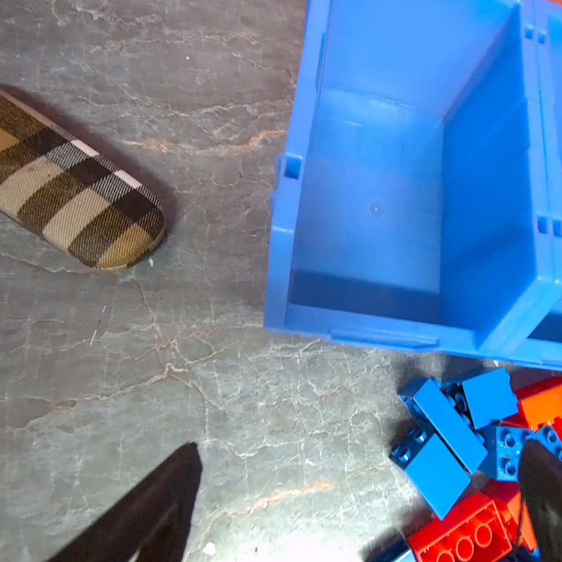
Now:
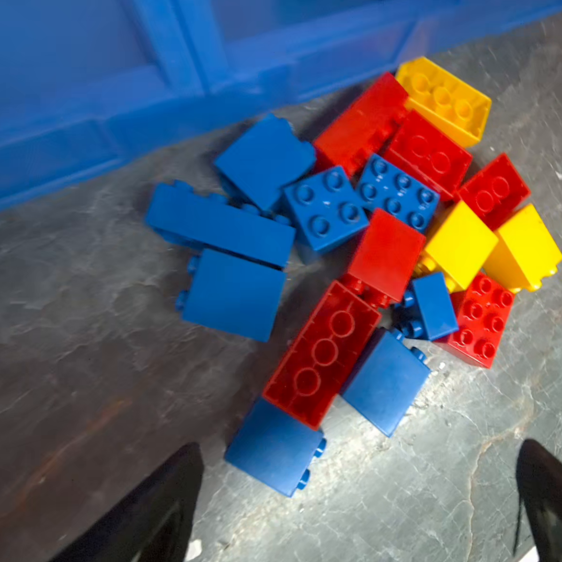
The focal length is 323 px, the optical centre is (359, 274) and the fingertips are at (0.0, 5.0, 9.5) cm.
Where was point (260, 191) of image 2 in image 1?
[479, 416]
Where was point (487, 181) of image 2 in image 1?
out of view
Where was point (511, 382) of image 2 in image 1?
out of view
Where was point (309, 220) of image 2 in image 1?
[504, 458]
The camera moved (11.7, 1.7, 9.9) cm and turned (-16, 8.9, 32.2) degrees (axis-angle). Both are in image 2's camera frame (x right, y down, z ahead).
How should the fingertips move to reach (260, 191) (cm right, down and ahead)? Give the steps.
In image 1: (479, 416)
Lens distortion: small
Without the rotation = (479, 416) rotated by (16, -8.9, -32.2) degrees = (450, 255)
Parallax in x = 450 − 260 = 190 px
Pixels from centre = 450 − 359 = 91 px
Depth = (focal length × move right − pixels from centre × move ahead) / parallax = (323 × 11.7 − 91 × 9.9) / 190 = (3779.1 − 900.9) / 190 = 2878.2 / 190 = 15.1 cm
Right of the camera ≈ -4.6 cm
Down from the camera ≈ -3.6 cm
From the fingertips = (right, down, depth) − fingertips = (-4.6, -3.6, 15.1) − (0.0, 5.0, 9.5) = (-4.6, -8.6, 5.6) cm
Would closing now pinch that exact spot? no
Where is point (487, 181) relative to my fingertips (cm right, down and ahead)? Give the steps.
In image 1: out of view, so can't triangulate
Depth ≈ 21.0 cm
Right of the camera ≈ 8.4 cm
Down from the camera ≈ -5.7 cm
From the fingertips = (right, down, depth) − fingertips = (8.4, -5.7, 21.0) − (0.0, 5.0, 9.5) = (8.4, -10.7, 11.5) cm
Would closing now pinch that exact spot? no
